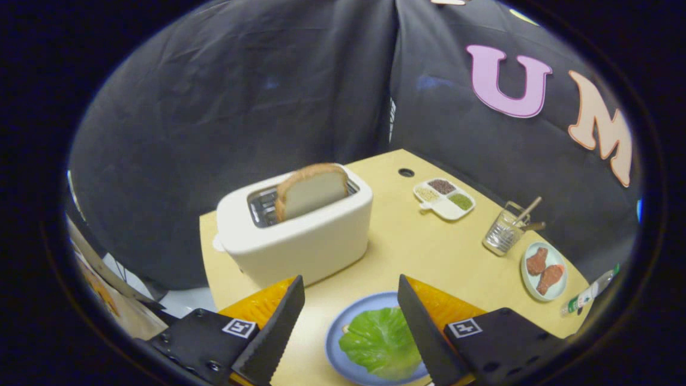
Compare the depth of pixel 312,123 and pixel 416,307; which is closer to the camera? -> Pixel 416,307, it seems.
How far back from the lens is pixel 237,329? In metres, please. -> I'd estimate 0.055 meters.
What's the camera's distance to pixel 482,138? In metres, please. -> Maybe 0.532 meters.
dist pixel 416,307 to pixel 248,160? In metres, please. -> Close to 0.708 meters.
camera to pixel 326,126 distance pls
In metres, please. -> 0.727 meters.
